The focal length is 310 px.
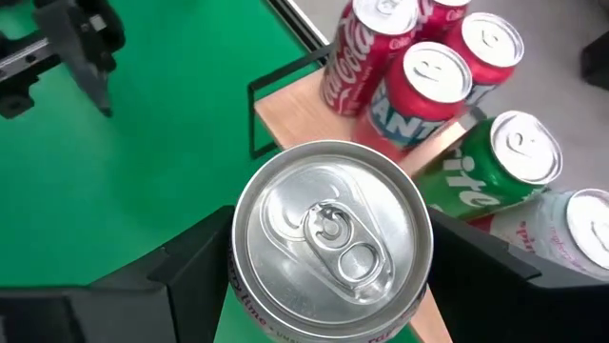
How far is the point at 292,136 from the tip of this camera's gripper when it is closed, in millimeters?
225

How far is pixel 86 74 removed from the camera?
0.196 metres

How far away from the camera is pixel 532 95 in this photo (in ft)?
5.512

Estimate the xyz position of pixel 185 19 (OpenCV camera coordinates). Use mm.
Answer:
(-208, -263, 544)

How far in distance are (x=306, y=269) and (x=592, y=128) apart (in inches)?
87.58

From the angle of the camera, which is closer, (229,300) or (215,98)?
(229,300)

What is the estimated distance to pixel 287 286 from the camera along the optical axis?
83 mm

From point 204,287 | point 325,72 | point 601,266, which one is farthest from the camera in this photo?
point 325,72

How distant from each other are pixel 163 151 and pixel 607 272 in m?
0.483

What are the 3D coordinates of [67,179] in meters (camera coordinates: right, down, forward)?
(-0.323, 0.016, 0.420)

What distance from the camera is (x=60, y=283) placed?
37.6cm

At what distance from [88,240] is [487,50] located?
48.8cm

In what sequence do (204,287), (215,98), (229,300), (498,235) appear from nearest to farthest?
1. (204,287)
2. (498,235)
3. (229,300)
4. (215,98)

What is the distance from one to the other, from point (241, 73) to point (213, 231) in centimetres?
47.7

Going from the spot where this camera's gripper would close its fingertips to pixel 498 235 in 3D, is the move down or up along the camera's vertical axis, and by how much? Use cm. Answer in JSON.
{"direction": "down", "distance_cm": 3.5}

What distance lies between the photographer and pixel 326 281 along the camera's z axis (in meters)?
0.084

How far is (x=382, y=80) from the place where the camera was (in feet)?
0.815

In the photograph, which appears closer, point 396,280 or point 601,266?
point 396,280

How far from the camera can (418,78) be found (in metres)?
0.222

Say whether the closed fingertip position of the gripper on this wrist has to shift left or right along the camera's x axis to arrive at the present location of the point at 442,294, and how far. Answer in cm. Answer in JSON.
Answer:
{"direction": "right", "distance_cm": 3.0}

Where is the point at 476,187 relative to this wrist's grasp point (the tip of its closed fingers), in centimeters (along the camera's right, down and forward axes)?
(11.6, -0.5, 11.6)

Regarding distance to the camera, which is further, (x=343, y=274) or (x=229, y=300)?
(x=229, y=300)

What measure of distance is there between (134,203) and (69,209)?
0.266 ft

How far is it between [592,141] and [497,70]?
1.948m

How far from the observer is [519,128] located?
212mm

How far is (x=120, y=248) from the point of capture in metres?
0.399

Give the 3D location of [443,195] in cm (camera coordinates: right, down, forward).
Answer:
(12.0, 2.3, 26.1)
